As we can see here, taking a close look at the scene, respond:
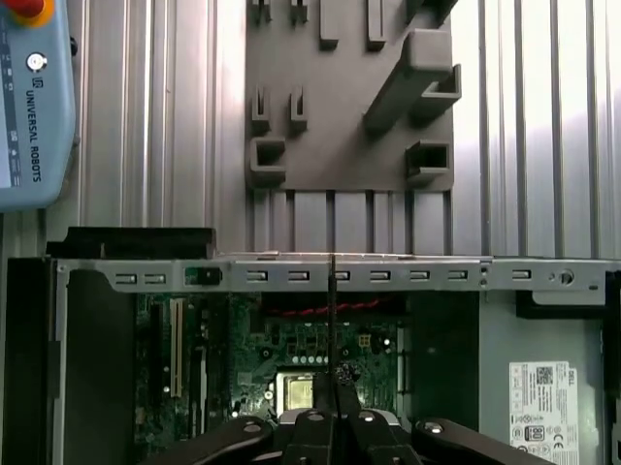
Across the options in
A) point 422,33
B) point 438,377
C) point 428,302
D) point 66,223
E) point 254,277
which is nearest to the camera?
point 254,277

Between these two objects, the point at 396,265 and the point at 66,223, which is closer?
the point at 396,265

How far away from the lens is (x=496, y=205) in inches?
15.34

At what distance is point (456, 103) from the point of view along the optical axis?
391 mm

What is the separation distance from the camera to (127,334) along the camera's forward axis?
34.0cm

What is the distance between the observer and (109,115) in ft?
1.21

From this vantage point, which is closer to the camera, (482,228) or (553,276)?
(553,276)

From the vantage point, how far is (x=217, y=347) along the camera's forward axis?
0.31 metres

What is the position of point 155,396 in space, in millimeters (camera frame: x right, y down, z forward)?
(-140, 145, 347)

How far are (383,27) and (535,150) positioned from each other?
20.0 cm

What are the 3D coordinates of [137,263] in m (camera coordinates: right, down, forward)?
(-0.090, 0.014, 0.201)

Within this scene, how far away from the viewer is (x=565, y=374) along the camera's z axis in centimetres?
22.9

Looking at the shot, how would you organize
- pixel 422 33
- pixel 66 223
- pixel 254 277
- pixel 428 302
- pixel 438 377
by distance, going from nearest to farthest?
pixel 254 277, pixel 422 33, pixel 438 377, pixel 428 302, pixel 66 223

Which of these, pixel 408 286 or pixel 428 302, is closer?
pixel 408 286

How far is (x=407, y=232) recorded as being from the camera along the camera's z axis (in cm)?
38.4

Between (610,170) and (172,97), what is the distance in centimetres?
45.8

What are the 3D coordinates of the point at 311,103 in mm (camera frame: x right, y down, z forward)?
(3, -132, 376)

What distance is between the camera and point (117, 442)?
0.32 m

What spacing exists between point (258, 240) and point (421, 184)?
170 mm

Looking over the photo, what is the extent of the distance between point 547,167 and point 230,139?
325 mm

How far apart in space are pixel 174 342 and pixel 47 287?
0.513 ft

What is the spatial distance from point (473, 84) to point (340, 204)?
0.19 metres

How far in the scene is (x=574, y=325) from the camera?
0.23 meters
